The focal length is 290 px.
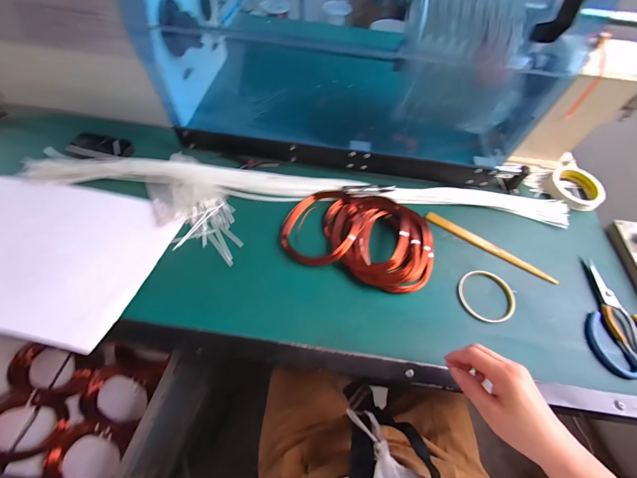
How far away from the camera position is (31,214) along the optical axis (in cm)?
48.4

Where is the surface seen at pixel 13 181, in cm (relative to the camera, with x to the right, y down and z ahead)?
(-55.7, -10.6, 52.1)

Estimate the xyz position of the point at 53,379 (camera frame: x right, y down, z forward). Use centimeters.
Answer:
(-64.6, 34.2, 69.5)

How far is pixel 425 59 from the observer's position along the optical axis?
467mm

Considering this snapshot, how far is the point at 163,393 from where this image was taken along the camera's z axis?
587mm

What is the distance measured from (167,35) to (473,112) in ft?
2.025

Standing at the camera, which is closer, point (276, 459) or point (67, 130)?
point (276, 459)

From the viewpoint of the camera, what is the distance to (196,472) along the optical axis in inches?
33.87

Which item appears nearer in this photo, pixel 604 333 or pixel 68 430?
pixel 604 333

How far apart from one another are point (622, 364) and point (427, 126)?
1.765 feet

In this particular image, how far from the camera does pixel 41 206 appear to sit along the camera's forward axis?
491 mm

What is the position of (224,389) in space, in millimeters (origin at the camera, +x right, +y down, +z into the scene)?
(-326, 523, 990)

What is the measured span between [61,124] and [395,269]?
0.712 metres

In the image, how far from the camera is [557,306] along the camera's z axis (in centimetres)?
45.8

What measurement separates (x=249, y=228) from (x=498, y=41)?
0.512 m

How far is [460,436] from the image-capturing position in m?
0.494

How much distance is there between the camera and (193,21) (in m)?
0.533

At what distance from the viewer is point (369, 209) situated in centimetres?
50.3

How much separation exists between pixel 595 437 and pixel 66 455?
5.347 feet

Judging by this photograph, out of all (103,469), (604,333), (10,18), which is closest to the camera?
(604,333)

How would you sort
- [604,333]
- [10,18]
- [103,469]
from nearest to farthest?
1. [604,333]
2. [10,18]
3. [103,469]

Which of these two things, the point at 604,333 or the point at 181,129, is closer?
the point at 604,333

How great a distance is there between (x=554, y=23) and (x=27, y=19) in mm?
838
